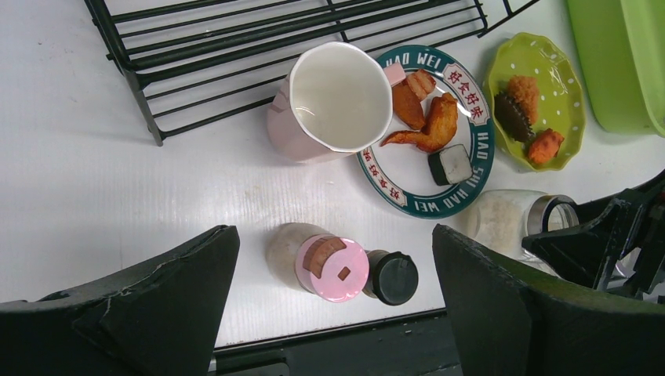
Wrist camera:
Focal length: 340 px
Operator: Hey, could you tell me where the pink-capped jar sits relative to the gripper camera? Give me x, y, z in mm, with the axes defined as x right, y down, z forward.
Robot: (-14, 49, 241)
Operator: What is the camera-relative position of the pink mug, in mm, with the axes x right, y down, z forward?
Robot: (-5, -77, 314)
